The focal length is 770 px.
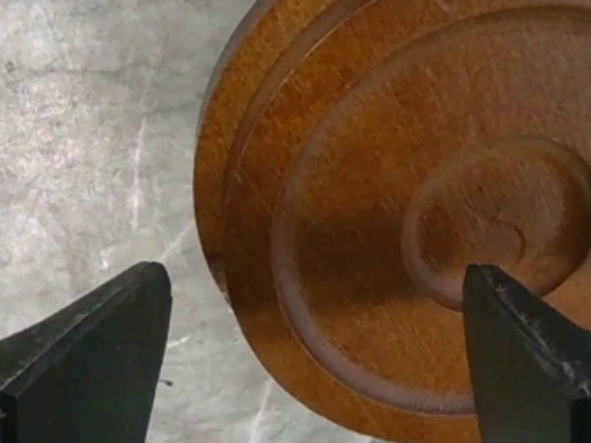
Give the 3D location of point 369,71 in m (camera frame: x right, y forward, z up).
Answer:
(0.013, 0.128, 0.025)

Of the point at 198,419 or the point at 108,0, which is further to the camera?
the point at 198,419

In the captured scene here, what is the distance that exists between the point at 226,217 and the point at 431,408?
67mm

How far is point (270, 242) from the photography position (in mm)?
144

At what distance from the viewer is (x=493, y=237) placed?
151mm

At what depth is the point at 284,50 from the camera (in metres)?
0.13

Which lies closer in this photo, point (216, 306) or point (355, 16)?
point (355, 16)

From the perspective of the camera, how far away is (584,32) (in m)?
0.13

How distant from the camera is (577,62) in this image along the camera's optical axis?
0.13m

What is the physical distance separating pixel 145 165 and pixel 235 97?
0.208 ft

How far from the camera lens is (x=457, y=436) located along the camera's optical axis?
0.581 ft

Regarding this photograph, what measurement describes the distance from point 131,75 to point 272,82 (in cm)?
6.3

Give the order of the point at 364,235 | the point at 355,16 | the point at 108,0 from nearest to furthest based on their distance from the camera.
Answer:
the point at 355,16, the point at 364,235, the point at 108,0

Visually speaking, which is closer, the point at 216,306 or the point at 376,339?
the point at 376,339

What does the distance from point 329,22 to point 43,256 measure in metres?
0.11

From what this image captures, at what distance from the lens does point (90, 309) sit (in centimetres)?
11.8

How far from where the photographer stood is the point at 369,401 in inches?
6.55

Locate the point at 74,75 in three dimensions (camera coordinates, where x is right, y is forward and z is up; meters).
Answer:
(-0.051, 0.181, 0.034)

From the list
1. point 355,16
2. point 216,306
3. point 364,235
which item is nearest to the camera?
point 355,16

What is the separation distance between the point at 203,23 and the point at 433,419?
104mm

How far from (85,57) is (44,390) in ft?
0.35

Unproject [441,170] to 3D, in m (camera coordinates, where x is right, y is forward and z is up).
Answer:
(0.027, 0.141, 0.010)

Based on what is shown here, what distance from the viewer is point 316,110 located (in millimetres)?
131
